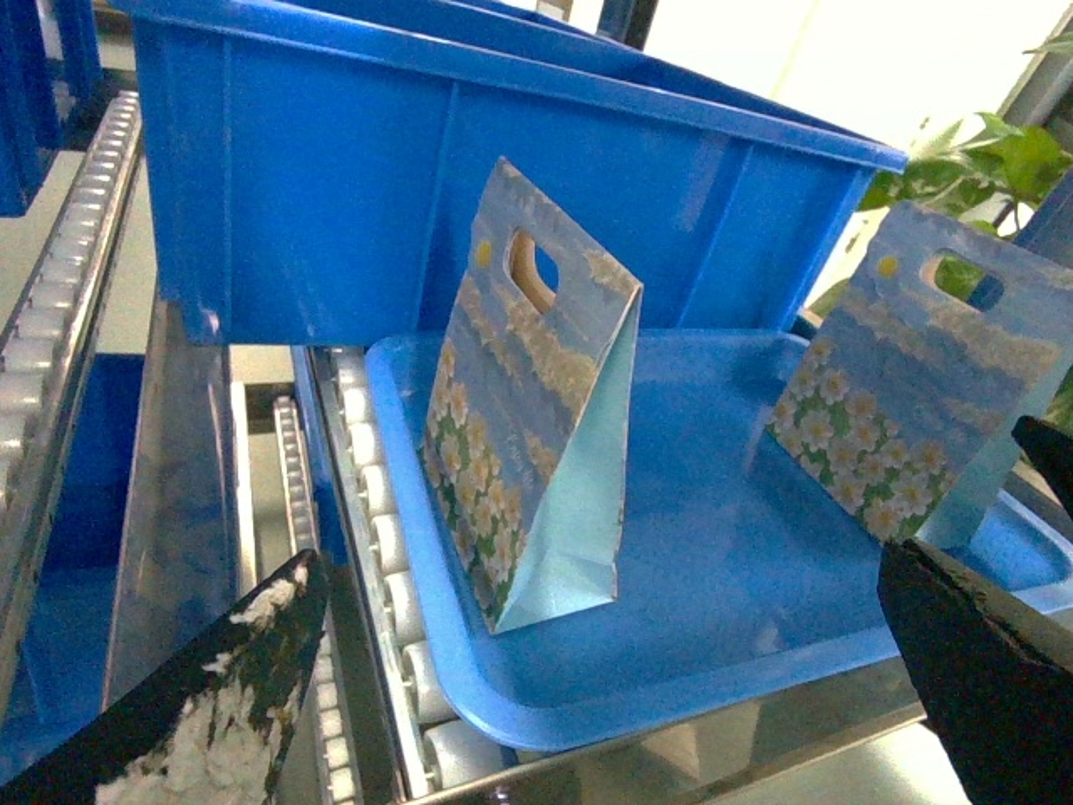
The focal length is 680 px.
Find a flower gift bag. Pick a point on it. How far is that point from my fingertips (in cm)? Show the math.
Where the fingertips would meet: pixel (612, 572), depth: about 10.0 cm
Flower gift bag: pixel (505, 421), depth: about 26.5 cm
Forward = object depth - fingertip depth = 26.5 - 10.0 = 16.5 cm
Right of the fingertips: about -2.7 cm
Down from the fingertips: about -2.2 cm
Total distance = sqrt(forward^2 + right^2 + down^2) = sqrt(16.5^2 + (-2.7)^2 + (-2.2)^2) = 16.9 cm
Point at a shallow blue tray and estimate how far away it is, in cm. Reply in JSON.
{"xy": [738, 673], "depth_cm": 24.2}
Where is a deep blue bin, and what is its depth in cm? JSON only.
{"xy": [421, 186], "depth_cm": 35.5}
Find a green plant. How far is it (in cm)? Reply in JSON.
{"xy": [990, 160], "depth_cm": 106.8}
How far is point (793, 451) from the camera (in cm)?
42.1
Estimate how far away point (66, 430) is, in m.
0.328
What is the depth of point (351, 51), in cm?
29.6
